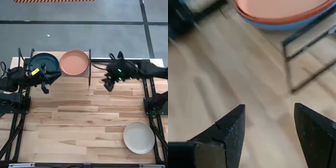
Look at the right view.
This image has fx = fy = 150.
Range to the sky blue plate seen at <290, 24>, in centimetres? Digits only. 22.2
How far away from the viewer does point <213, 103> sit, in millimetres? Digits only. 408
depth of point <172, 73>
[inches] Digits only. 19.6
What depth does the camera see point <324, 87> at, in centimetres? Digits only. 35.0
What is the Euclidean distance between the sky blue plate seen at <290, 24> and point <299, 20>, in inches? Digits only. 0.6
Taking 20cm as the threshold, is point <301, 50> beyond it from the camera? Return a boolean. true
